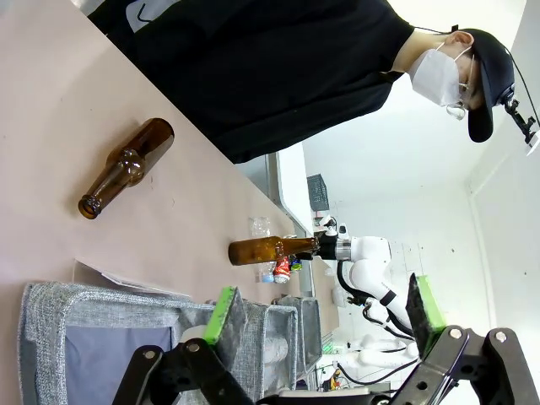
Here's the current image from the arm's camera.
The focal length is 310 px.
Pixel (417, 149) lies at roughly 2.884 metres from the camera.
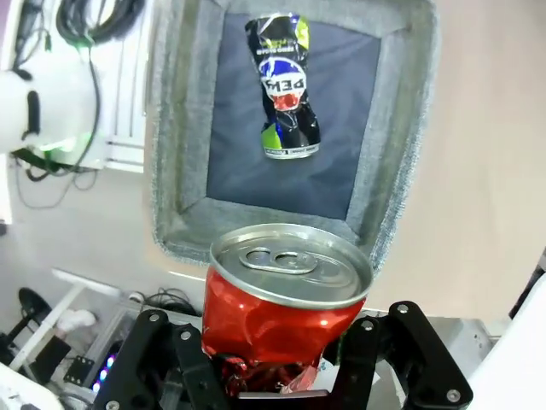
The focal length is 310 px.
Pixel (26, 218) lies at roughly 1.275 metres from the camera.
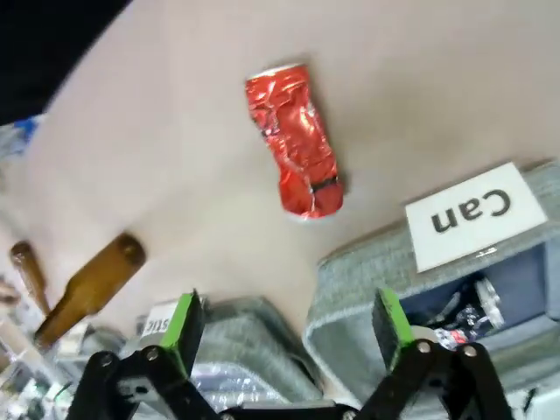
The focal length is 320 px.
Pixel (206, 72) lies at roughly 0.272 metres from the camera.
